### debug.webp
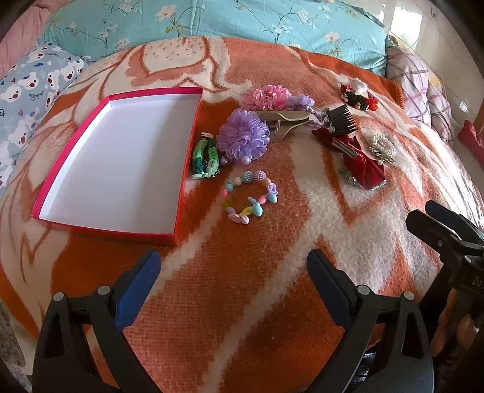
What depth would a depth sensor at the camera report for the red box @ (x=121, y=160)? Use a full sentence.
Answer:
The range from the camera to the red box @ (x=121, y=160) is 22.4 centimetres.
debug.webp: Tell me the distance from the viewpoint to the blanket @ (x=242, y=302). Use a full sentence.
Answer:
Seen from the camera, the blanket @ (x=242, y=302) lies at a depth of 13.8 centimetres.
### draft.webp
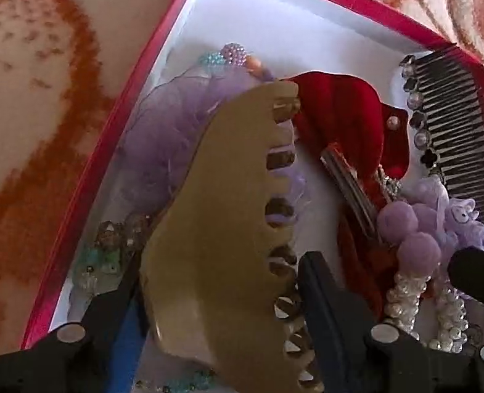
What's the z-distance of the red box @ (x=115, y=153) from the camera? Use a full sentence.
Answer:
The red box @ (x=115, y=153) appears at a camera distance of 13.8 centimetres.
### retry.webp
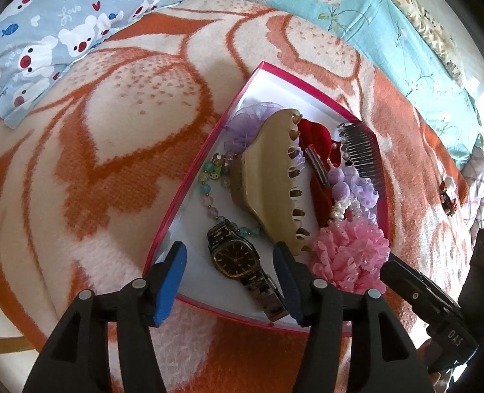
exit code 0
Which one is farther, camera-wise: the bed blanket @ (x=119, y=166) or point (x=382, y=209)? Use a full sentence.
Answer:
In terms of distance to the camera, between the bed blanket @ (x=119, y=166) and point (x=382, y=209) the larger belongs to point (x=382, y=209).
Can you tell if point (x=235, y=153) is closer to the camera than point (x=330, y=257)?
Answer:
No
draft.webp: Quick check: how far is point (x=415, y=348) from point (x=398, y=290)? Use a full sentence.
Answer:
A string stretched from point (x=415, y=348) to point (x=398, y=290) would measure 7.1 centimetres.
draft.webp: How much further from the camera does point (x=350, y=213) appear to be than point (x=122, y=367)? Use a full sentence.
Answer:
Relative to point (x=122, y=367), point (x=350, y=213) is further back by 8.4 centimetres.
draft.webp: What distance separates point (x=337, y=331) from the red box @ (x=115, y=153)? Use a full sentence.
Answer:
The distance of point (x=337, y=331) from the red box @ (x=115, y=153) is about 10.1 centimetres.
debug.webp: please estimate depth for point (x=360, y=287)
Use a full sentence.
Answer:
From where the picture was taken, point (x=360, y=287) is about 6.5 centimetres away.
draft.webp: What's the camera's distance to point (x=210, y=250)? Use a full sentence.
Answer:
The scene depth at point (x=210, y=250) is 10.7 centimetres.
